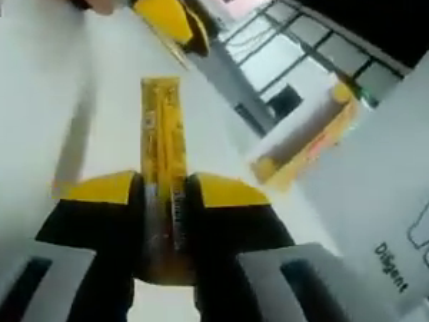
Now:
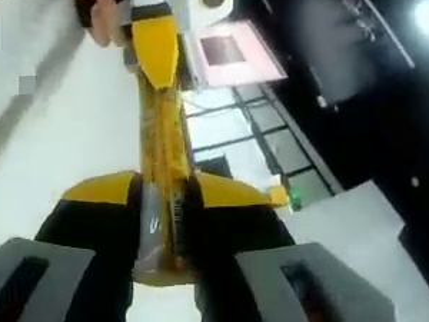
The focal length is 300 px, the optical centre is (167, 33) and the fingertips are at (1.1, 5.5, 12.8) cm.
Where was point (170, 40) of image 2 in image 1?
[170, 1]
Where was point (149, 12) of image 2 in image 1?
out of view
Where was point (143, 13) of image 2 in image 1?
out of view
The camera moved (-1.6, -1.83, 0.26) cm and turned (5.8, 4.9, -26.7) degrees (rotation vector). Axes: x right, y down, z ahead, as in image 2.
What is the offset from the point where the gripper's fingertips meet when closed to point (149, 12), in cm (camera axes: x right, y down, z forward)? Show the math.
Same point in image 1: out of view, so can't triangulate
Depth by eye ≈ 18.9 cm
Right of the camera = (x − centre x) × depth ÷ focal length = (149 − 167) × 18.9 ÷ 300 = -1.1 cm
Down from the camera = (y − centre y) × depth ÷ focal length = (12 − 33) × 18.9 ÷ 300 = -1.3 cm
Offset = (right, down, depth) − fingertips = (-1.1, -1.3, 18.9) − (1.1, 5.5, 12.8) = (-2.2, -6.8, 6.1) cm
Would closing now pinch that exact spot? no
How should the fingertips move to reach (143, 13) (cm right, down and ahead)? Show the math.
Same point in image 1: out of view, so can't triangulate
Depth by eye ≈ 18.8 cm
Right of the camera = (x − centre x) × depth ÷ focal length = (143 − 167) × 18.8 ÷ 300 = -1.5 cm
Down from the camera = (y − centre y) × depth ÷ focal length = (13 − 33) × 18.8 ÷ 300 = -1.3 cm
Offset = (right, down, depth) − fingertips = (-1.5, -1.3, 18.8) − (1.1, 5.5, 12.8) = (-2.6, -6.8, 6.0) cm
Would closing now pinch that exact spot? no
